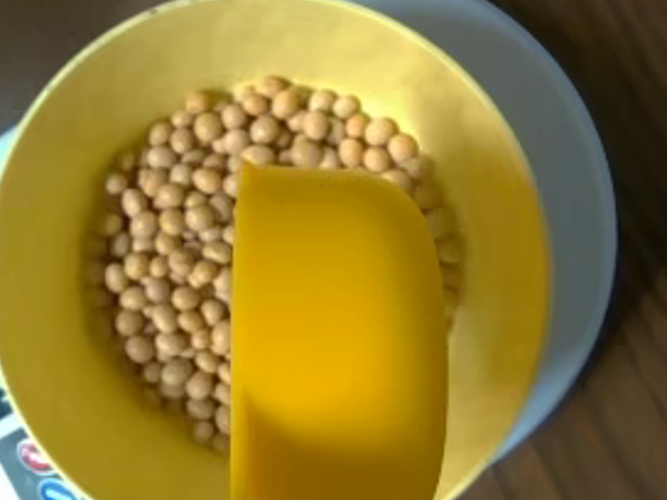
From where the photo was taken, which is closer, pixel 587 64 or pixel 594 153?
pixel 594 153

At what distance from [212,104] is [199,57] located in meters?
0.018

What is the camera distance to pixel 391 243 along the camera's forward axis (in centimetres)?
11.9

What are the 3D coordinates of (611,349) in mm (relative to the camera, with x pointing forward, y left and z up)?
(238, -78, -29)

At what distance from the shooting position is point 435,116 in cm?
17.7

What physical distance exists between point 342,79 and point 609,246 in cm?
7.8

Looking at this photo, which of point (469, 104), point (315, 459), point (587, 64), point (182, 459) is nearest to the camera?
point (315, 459)

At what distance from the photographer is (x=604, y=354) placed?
0.782ft

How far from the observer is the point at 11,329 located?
0.170 meters

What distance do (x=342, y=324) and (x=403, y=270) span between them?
1.3 cm

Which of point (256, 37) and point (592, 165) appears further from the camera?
point (592, 165)

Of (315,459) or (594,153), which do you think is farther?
(594,153)

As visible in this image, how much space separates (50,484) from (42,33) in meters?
0.142

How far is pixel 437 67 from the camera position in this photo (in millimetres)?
158

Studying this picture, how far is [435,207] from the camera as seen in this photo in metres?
0.195

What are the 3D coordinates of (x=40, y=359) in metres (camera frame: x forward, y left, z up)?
(0.175, 0.067, -0.025)

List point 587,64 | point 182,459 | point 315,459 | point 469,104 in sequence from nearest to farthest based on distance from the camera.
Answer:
point 315,459 → point 469,104 → point 182,459 → point 587,64

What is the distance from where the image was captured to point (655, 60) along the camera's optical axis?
0.766 feet

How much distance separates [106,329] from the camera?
0.192 m

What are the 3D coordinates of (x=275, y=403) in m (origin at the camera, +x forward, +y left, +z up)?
(0.108, 0.008, -0.021)

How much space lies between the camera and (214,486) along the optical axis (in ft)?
0.603

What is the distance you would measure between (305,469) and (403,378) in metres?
0.019

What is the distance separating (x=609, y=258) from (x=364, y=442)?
11.8 cm
